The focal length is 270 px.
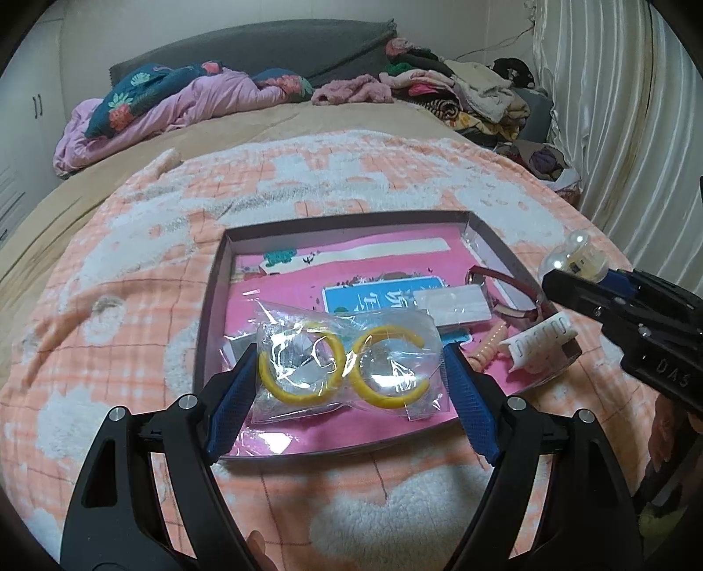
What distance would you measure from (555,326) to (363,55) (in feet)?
6.61

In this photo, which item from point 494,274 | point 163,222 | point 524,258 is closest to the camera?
point 494,274

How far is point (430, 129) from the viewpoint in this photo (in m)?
0.80

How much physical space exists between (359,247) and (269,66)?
1.81m

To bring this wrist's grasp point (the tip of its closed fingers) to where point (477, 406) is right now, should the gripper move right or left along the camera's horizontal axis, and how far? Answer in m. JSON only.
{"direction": "right", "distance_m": 0.040}

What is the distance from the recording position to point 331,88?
1135 mm

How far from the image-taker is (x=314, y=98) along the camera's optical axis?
1089 millimetres

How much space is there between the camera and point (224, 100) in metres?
0.98

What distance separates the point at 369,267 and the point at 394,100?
1461mm

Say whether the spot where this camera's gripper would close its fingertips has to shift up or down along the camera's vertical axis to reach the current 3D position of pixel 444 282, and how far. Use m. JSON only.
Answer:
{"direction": "up", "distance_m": 0.032}

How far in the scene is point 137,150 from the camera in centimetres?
77.8

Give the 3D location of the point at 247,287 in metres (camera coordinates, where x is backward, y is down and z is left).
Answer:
(-0.254, 0.008, 0.103)

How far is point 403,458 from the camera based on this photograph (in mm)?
154

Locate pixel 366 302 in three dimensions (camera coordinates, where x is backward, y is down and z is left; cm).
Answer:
(-24.3, 2.1, -1.4)

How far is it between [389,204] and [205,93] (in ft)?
3.92

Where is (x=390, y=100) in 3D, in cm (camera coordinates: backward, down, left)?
(-116.7, -92.5, -20.5)

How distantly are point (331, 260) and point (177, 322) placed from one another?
0.562 ft

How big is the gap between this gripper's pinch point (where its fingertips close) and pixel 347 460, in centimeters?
8.7

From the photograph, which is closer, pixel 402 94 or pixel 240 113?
pixel 240 113

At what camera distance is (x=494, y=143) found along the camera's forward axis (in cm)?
139.2

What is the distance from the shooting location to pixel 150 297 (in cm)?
23.0

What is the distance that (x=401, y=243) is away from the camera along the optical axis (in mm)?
313

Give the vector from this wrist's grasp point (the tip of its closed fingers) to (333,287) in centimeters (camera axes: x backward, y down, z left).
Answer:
(-12.5, -2.7, 1.6)

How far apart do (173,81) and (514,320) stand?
5.211ft

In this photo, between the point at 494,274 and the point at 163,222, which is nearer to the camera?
the point at 494,274

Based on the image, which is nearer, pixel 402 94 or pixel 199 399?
pixel 199 399

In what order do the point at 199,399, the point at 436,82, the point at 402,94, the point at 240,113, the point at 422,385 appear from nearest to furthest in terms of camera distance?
the point at 199,399 → the point at 422,385 → the point at 240,113 → the point at 436,82 → the point at 402,94
